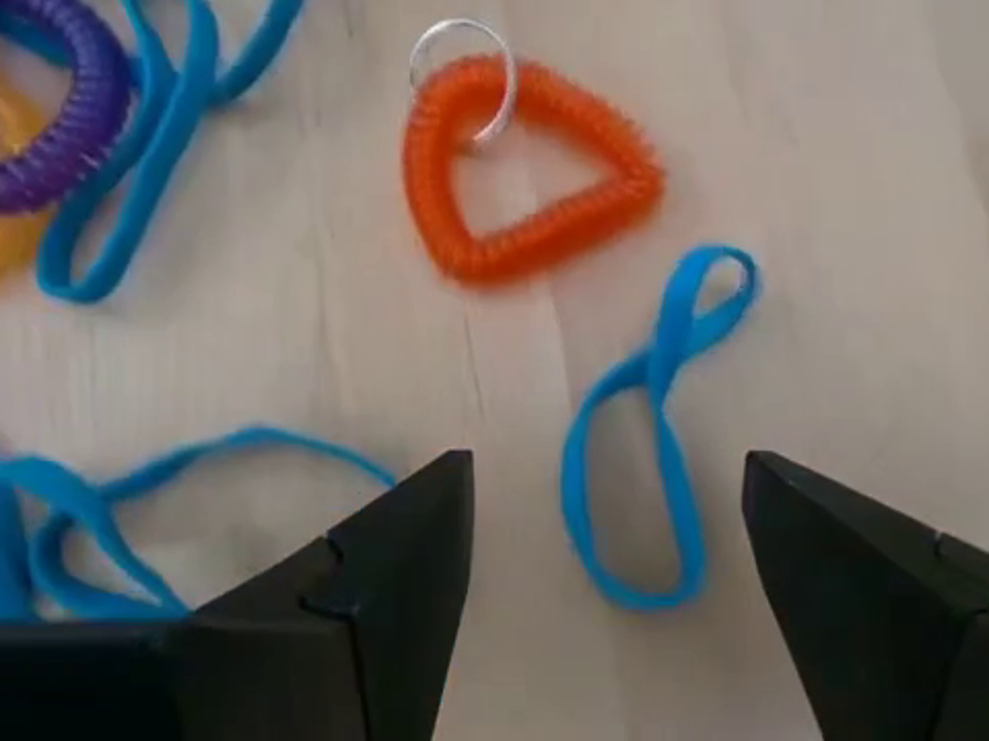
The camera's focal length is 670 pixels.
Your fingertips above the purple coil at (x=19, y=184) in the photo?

no

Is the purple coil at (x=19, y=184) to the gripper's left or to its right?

left

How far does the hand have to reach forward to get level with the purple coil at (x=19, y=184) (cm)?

3.4

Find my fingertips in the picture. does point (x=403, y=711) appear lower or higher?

lower

